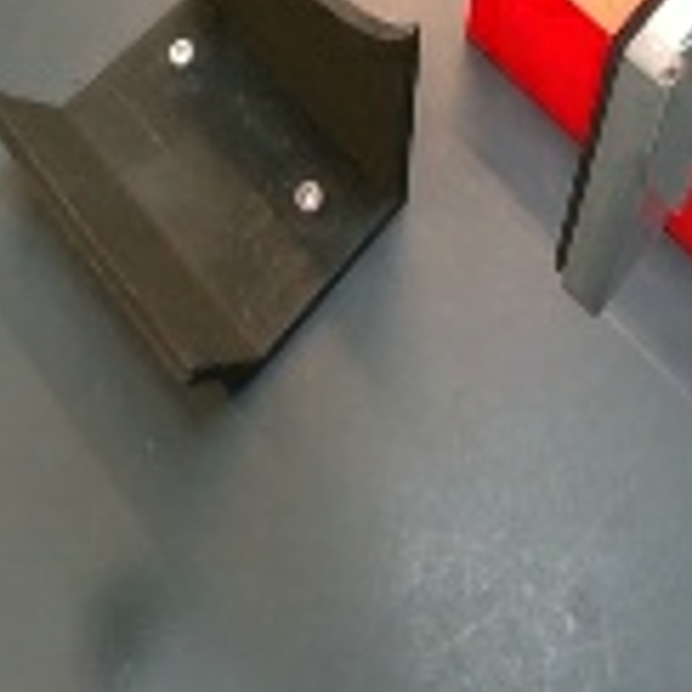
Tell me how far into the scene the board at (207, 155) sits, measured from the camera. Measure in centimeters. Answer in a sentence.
The board at (207, 155) sits 34.3 cm from the camera.
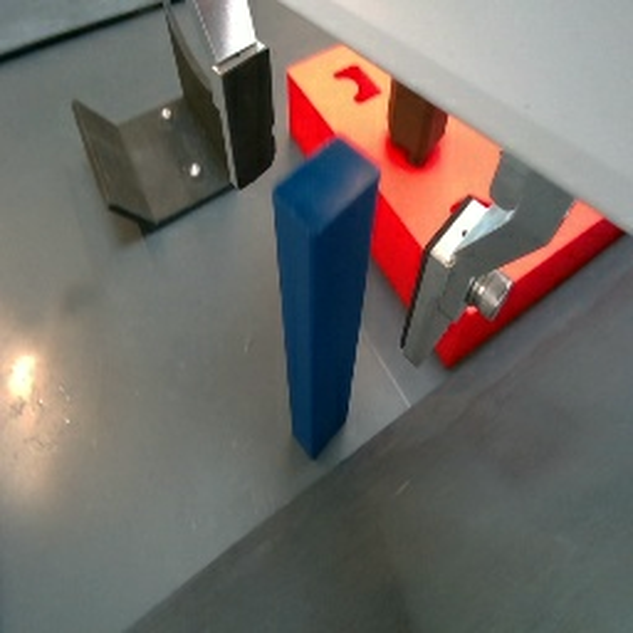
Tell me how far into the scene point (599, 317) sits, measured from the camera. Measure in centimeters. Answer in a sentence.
Point (599, 317) sits 22.5 cm from the camera.
